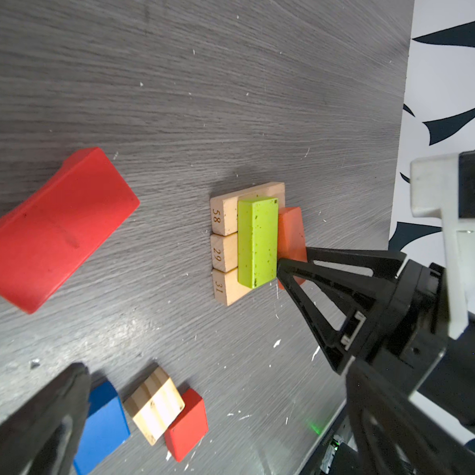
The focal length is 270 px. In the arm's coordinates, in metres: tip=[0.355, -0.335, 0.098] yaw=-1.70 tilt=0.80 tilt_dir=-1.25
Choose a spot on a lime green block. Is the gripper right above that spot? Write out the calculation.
Lime green block: at (258, 211)
Spot straight below the gripper: (114, 305)
Offset right in the image ≈ 0.092 m
Offset up in the image ≈ 0.046 m
Image right, in the arm's axes = (cos(yaw), sin(yaw)) = (cos(-1.70), sin(-1.70)) = (-0.129, -0.992)
Image up, in the arm's axes = (-sin(yaw), cos(yaw)) = (0.992, -0.129)
Move = offset right * image right + offset up * image up = 0.092 * (-0.129, -0.992) + 0.046 * (0.992, -0.129) = (0.034, -0.097) m
Goal = tip + move = (0.355, -0.335) + (0.034, -0.097) = (0.389, -0.432) m
Distance to move = sqrt(0.034^2 + (-0.097)^2) = 0.103 m
Lined up (within 0.02 m)? 0.103 >= 0.02, so no
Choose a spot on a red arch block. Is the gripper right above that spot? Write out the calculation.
Red arch block: at (21, 254)
Spot straight below the gripper: (114, 305)
Offset right in the image ≈ -0.045 m
Offset up in the image ≈ 0.042 m
Image right, in the arm's axes = (cos(yaw), sin(yaw)) = (cos(-1.70), sin(-1.70)) = (-0.129, -0.992)
Image up, in the arm's axes = (-sin(yaw), cos(yaw)) = (0.992, -0.129)
Move = offset right * image right + offset up * image up = -0.045 * (-0.129, -0.992) + 0.042 * (0.992, -0.129) = (0.047, 0.039) m
Goal = tip + move = (0.355, -0.335) + (0.047, 0.039) = (0.402, -0.296) m
Distance to move = sqrt(0.047^2 + 0.039^2) = 0.061 m
Lined up (within 0.02 m)? 0.061 >= 0.02, so no
